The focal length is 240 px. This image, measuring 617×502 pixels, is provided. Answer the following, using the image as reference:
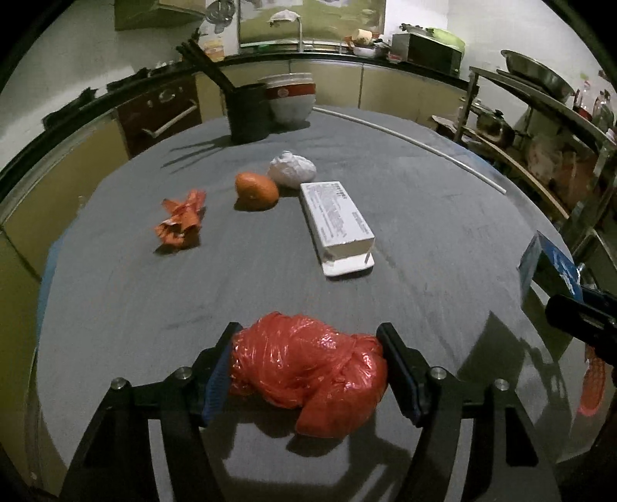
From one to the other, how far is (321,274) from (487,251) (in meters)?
0.197

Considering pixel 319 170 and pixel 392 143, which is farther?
pixel 392 143

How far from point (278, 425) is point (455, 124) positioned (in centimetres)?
154.1

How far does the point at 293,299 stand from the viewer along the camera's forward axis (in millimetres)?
177

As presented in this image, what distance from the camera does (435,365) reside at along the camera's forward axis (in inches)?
5.56

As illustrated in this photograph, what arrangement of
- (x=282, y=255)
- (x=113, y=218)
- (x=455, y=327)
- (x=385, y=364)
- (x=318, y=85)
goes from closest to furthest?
(x=385, y=364) → (x=455, y=327) → (x=282, y=255) → (x=113, y=218) → (x=318, y=85)

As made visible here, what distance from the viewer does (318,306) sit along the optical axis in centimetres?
17.3

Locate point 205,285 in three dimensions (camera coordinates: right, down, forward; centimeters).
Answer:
(-8.4, 1.7, 18.2)

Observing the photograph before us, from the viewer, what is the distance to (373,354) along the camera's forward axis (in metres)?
0.093

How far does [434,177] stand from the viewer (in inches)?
12.18

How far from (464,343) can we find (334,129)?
42.7cm

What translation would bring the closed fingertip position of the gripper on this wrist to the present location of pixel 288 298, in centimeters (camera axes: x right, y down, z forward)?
(-1.5, -0.9, 4.7)

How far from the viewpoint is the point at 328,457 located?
10.6 centimetres

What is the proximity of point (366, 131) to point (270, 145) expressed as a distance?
204 millimetres

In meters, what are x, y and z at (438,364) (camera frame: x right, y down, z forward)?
(0.094, 0.072, 0.141)

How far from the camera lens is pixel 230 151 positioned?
1.129 feet

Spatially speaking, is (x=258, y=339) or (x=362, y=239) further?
(x=362, y=239)

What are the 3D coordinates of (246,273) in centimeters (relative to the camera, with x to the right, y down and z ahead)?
(-5.1, 0.7, 19.1)

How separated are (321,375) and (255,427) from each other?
0.074 metres

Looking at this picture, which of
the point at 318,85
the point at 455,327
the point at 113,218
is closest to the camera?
the point at 455,327

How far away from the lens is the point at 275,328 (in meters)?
0.096

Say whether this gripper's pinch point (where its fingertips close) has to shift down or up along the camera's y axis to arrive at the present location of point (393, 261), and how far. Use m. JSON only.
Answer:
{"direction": "up", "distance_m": 0.037}

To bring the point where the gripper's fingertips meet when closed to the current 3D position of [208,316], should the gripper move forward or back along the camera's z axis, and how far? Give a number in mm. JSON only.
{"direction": "forward", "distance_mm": 34}

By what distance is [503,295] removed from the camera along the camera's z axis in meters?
0.176

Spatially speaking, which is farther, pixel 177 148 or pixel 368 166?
pixel 177 148

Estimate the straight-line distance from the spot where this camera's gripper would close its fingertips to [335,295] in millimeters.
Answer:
55

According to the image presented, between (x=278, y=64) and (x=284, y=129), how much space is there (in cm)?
103.9
